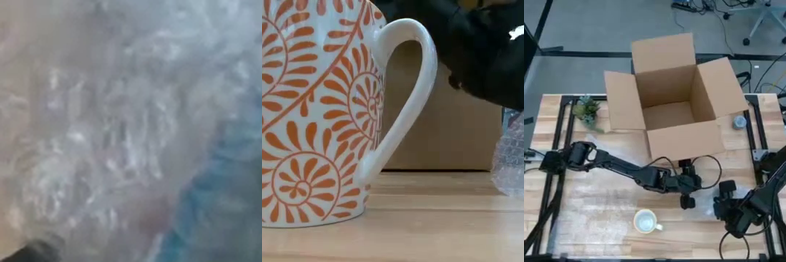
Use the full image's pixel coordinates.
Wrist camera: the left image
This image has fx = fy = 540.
I want to know how far pixel x=176, y=53 is from the camera. Tell me briefly. Pixel x=176, y=53 sits about 117 millimeters away.
Estimate depth: pixel x=25, y=57. Tell me briefly. Estimated at 131 millimeters.
For this image, determine the depth of pixel x=60, y=92. Tell me briefly. Roughly 125 millimeters.
Which is nearer in depth, pixel x=231, y=259 or pixel x=32, y=78? Tell me briefly. It looks like pixel x=231, y=259 is nearer.
